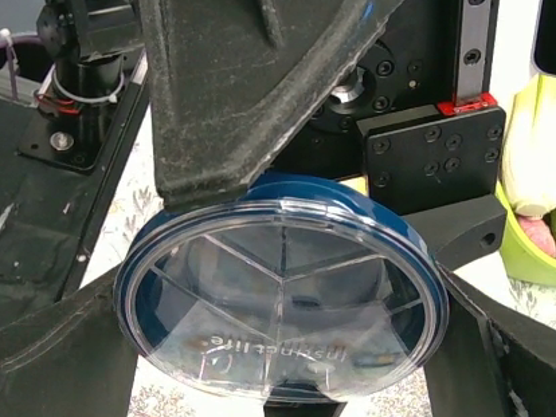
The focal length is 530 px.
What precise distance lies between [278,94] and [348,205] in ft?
0.085

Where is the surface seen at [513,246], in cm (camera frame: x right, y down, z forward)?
(23.2, 3.7, 51.3)

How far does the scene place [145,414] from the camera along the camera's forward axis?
1.309ft

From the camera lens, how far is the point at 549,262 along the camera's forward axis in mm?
493

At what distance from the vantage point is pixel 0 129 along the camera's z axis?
0.483 m

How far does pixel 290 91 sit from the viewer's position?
0.276 feet

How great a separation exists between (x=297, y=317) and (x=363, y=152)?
0.269ft

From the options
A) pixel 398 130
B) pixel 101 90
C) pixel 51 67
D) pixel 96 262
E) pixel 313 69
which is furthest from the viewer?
pixel 51 67

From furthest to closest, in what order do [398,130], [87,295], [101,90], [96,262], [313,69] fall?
1. [101,90]
2. [96,262]
3. [398,130]
4. [87,295]
5. [313,69]

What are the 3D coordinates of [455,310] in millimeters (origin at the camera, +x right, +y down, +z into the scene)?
(37, 21, 110)

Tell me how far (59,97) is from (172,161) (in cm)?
48.2

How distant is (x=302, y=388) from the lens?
0.127 meters

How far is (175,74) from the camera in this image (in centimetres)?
9.1

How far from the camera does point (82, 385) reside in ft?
0.324

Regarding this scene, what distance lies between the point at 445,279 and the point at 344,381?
0.034 m

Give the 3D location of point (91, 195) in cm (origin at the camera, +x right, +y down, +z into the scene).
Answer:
(-16.8, -1.2, 47.9)

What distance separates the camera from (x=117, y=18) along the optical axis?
0.422 metres

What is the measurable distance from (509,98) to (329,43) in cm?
54.3

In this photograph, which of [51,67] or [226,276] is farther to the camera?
[51,67]

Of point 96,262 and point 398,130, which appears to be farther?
point 96,262

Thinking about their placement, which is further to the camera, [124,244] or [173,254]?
[124,244]

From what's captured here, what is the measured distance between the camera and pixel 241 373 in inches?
4.86

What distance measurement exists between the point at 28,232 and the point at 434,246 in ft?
1.220
